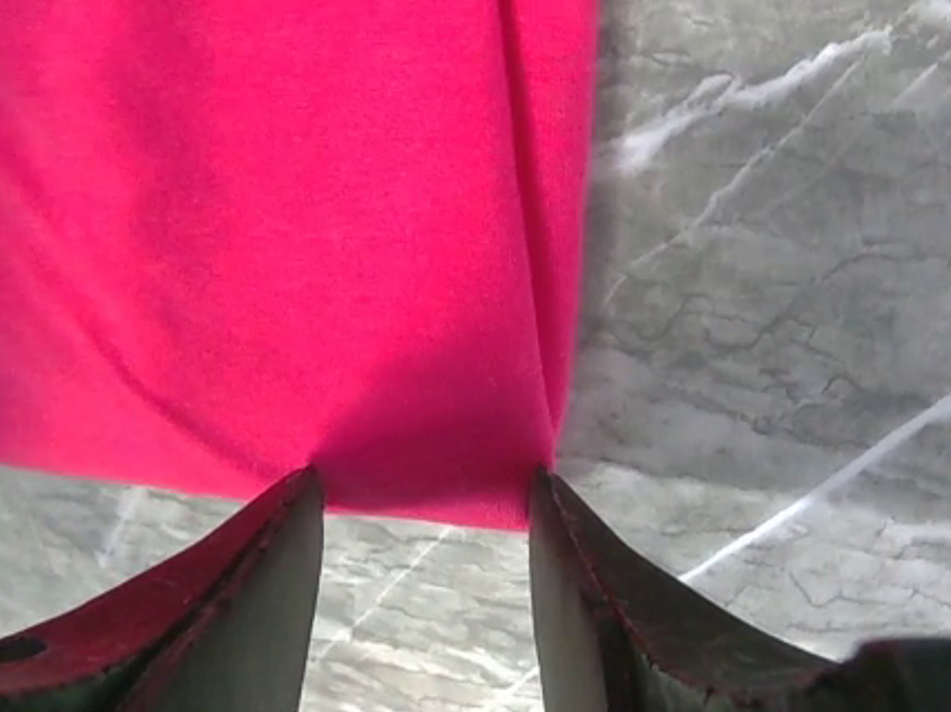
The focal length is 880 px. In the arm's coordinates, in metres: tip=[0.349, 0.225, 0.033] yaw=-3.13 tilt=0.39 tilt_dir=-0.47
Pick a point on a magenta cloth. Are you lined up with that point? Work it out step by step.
Magenta cloth: at (159, 168)
Where the gripper would land: (438, 460)
Error right in the image ≈ -0.043 m
Error up in the image ≈ 0.050 m
Image right, in the arm's axes = (cos(yaw), sin(yaw)) = (cos(-3.13), sin(-3.13)) = (-1.000, -0.012)
Image up, in the arm's axes = (-sin(yaw), cos(yaw)) = (0.012, -1.000)
Move = error right × image right + error up × image up = -0.043 × (-1.000, -0.012) + 0.050 × (0.012, -1.000) = (0.044, -0.049) m
New position = tip + move = (0.349, 0.225) + (0.044, -0.049) = (0.393, 0.176) m
Length of the move = √(0.044² + (-0.049)²) = 0.066 m
Lined up (within 0.02 m)? 0.066 ≥ 0.02, so no
